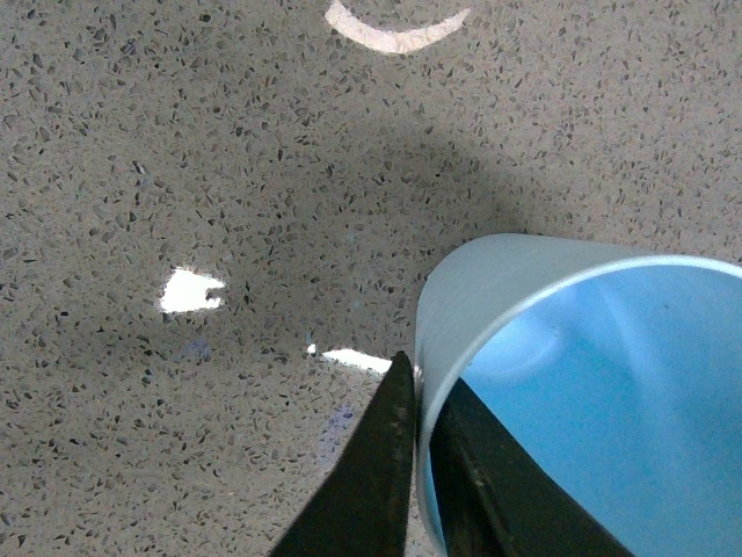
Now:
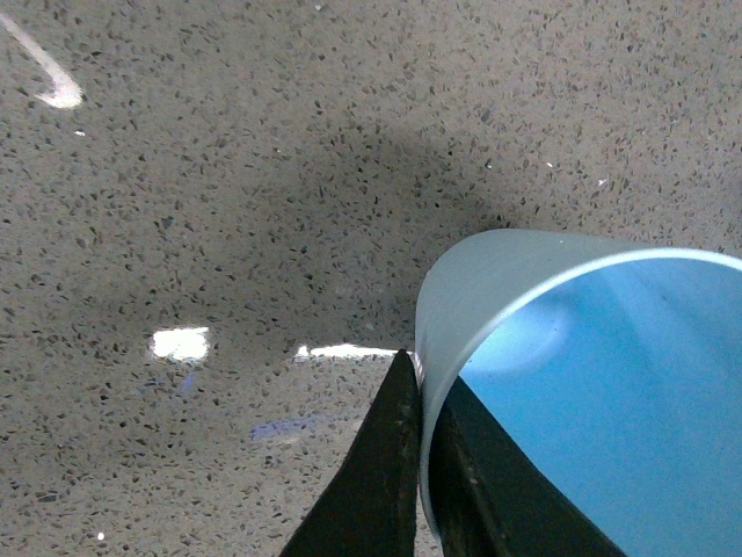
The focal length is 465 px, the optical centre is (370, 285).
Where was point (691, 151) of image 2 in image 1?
out of view
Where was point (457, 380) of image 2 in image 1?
on the gripper
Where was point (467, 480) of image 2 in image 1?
on the gripper
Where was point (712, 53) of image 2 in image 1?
out of view
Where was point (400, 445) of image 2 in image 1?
on the gripper
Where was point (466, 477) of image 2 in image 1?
on the gripper
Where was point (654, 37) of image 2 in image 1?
out of view
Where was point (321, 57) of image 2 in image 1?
out of view
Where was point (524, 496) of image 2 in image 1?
on the gripper
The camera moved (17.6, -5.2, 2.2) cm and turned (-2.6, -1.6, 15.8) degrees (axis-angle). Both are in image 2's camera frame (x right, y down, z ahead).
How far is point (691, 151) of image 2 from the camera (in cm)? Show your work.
Match in image 1: out of view, so can't triangulate
Depth by eye ≈ 19.6 cm
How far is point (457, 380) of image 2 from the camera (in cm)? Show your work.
Match in image 1: it moves with the camera, so can't triangulate
Depth by eye ≈ 8.8 cm
